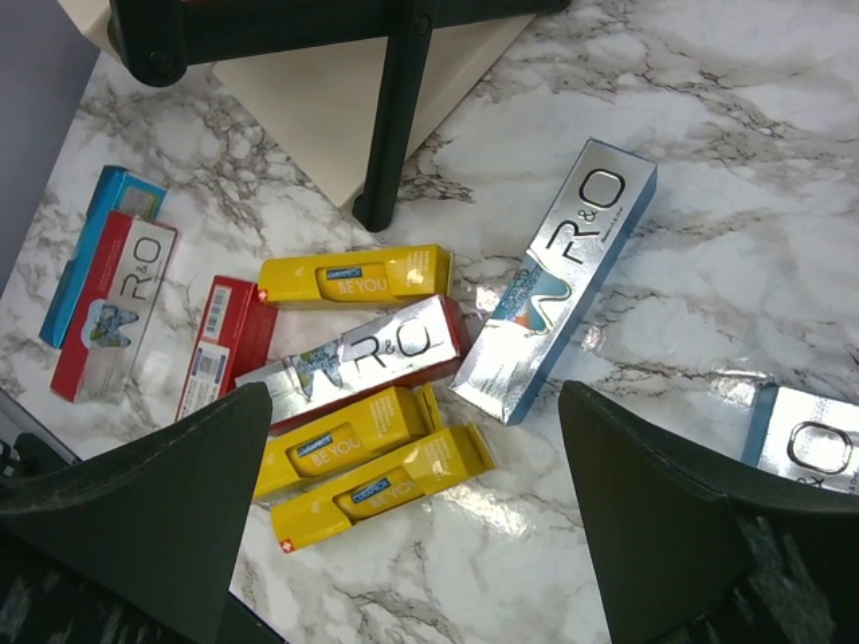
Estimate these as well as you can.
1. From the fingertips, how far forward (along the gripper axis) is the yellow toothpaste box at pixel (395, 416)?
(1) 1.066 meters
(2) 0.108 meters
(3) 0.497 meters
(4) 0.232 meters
2
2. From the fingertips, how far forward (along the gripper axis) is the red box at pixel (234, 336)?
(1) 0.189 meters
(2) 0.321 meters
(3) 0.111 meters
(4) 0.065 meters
1
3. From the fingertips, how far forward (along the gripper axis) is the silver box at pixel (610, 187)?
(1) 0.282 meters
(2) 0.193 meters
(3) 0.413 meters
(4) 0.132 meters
2
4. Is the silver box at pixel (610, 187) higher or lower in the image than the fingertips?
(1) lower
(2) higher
2
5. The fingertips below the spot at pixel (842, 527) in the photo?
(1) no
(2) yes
1
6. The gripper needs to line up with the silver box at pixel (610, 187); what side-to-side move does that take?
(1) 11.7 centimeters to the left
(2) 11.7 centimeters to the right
2
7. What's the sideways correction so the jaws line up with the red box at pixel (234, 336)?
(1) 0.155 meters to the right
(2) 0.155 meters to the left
2
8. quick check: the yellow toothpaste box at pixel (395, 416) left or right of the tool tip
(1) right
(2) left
2
